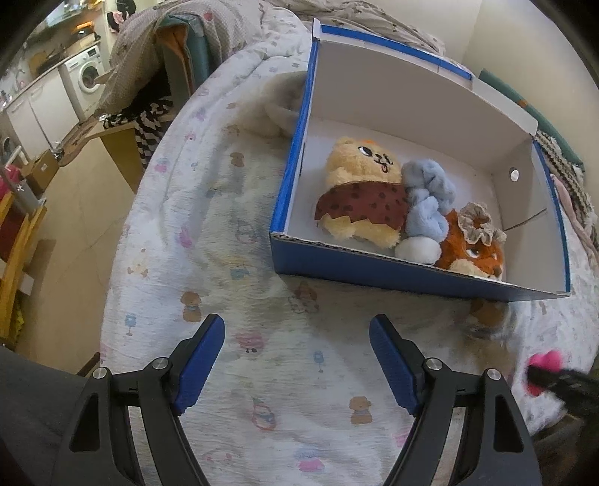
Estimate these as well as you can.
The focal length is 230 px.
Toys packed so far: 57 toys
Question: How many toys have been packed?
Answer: 57 toys have been packed so far.

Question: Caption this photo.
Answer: Soft toys in an open box

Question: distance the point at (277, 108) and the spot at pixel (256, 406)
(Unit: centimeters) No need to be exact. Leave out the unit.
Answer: 33

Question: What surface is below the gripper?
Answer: A white cloth with small printed pictures

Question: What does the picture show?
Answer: A gripper is held over a patterned white cloth, facing an open blue-edged box with soft toys inside.

